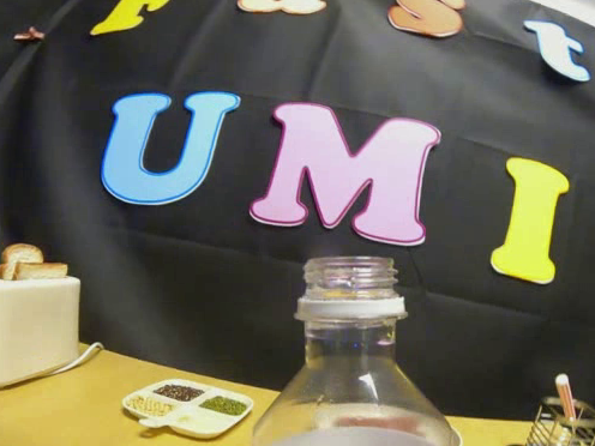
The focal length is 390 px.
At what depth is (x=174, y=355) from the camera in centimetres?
73.6

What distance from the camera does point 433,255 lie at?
72.4 centimetres

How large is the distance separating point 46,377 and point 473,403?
794mm

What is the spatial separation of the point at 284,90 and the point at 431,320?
640 millimetres

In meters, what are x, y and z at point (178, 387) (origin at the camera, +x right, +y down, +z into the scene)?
(-0.176, 0.251, 0.488)

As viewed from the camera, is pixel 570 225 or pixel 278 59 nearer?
pixel 570 225

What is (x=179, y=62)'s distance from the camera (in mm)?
896

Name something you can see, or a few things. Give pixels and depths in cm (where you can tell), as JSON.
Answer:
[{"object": "white toaster", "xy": [17, 325]}, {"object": "white divided tray", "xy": [188, 407], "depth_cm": 41.1}, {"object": "wire holder", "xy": [563, 438]}]

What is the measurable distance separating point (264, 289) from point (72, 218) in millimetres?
517

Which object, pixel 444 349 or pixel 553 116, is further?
pixel 553 116

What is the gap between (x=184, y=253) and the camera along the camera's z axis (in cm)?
77.8

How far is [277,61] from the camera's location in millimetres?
861

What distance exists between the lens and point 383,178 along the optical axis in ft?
2.517

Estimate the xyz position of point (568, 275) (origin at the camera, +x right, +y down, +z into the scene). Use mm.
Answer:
(568, 99, 686)

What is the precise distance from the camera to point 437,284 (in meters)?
0.711

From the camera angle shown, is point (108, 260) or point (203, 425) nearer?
point (203, 425)

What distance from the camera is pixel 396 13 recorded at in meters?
0.881

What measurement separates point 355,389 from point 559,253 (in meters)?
0.804
